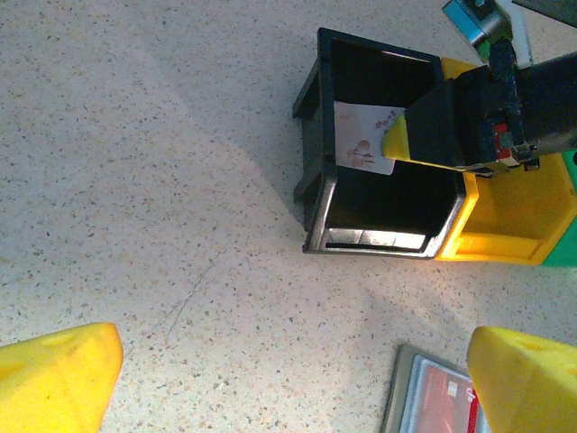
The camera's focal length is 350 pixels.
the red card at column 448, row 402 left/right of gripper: Right.
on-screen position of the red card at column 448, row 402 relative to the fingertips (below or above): Below.
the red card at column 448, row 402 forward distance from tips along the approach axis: 11.9 cm.
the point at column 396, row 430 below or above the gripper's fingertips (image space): Below.
